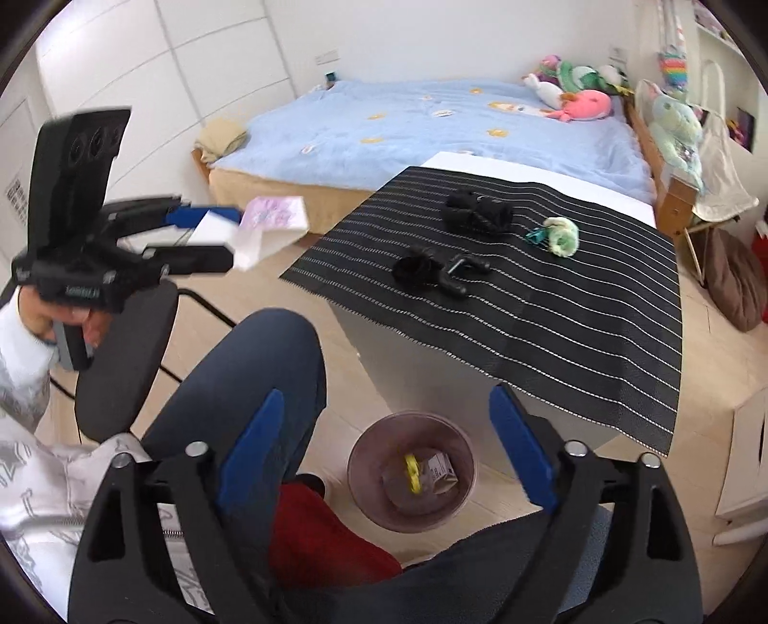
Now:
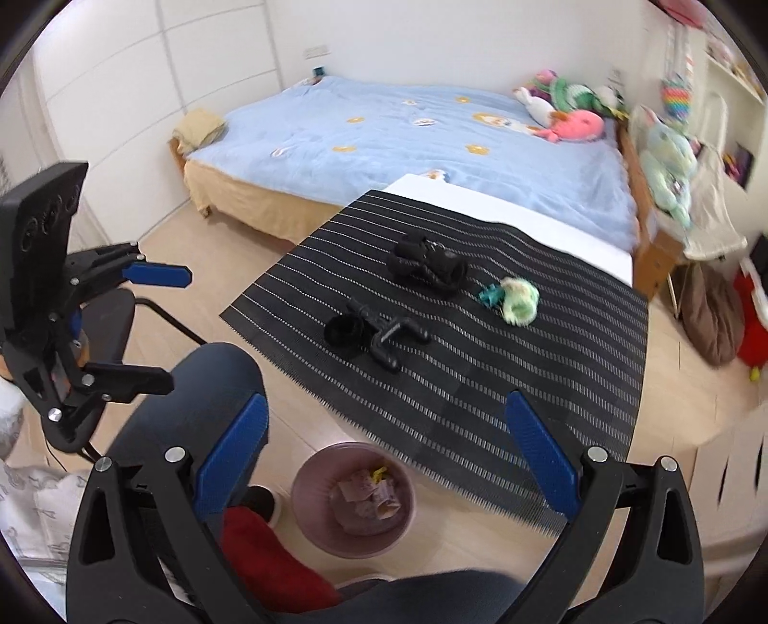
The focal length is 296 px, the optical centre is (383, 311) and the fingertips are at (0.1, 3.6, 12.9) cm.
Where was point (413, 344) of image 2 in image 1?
[476, 276]
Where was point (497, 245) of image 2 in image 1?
[533, 198]
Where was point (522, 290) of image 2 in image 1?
[564, 224]
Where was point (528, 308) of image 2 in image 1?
[571, 241]
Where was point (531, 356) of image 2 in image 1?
[581, 282]
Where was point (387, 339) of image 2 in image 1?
[452, 273]
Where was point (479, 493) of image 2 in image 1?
[560, 400]
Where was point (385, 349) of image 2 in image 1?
[452, 280]
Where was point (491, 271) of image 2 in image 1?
[532, 218]
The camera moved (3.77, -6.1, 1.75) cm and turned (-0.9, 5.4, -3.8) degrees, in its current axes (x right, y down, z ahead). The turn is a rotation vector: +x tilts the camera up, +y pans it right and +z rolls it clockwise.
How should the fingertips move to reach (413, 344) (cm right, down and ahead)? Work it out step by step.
Same point in image 1: (476, 276)
Lens distortion: small
Without the rotation = (476, 276) rotated by (0.9, -5.4, 3.8) degrees = (448, 277)
Disparity in y = 277 - 344 = -67 px
Pixels from centre = 277 - 311 = -34 px
Depth = (focal length * move down - pixels from centre * move ahead) / disparity = (296 * (-6.1) - (-34) * 1.75) / (-67) = (-1805.6 - (-59.5)) / (-67) = -1746.1 / (-67) = 26.1 cm
Right of the camera = (x - centre x) * depth / focal length = (413 - 383) * 26.1 / 296 = 2.6 cm
Down from the camera = (y - centre y) * depth / focal length = (344 - 311) * 26.1 / 296 = 2.9 cm
From the fingertips = (right, down, depth) - fingertips = (2.6, 2.9, 26.1) - (0.1, 3.6, 12.9) = (2.5, -0.7, 13.2) cm
Between the fingers? no
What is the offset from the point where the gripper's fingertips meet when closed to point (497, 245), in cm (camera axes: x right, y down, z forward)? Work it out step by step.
Same point in image 1: (533, 198)
Lens distortion: too large to triangulate
Depth by eye ≈ 32.6 cm
Right of the camera ≈ 13.4 cm
Down from the camera ≈ -7.9 cm
From the fingertips = (right, down, depth) - fingertips = (13.4, -7.9, 32.6) - (0.1, 3.6, 12.9) = (13.3, -11.5, 19.7) cm
Between the fingers? no
